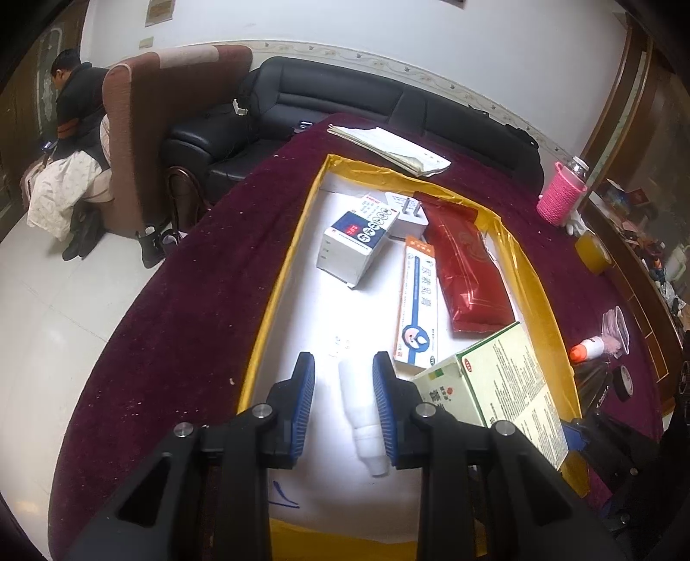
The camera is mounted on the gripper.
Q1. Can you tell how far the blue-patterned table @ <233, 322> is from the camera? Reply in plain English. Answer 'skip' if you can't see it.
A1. skip

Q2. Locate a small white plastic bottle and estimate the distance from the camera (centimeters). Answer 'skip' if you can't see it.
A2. <359, 415>, 12.6 centimeters

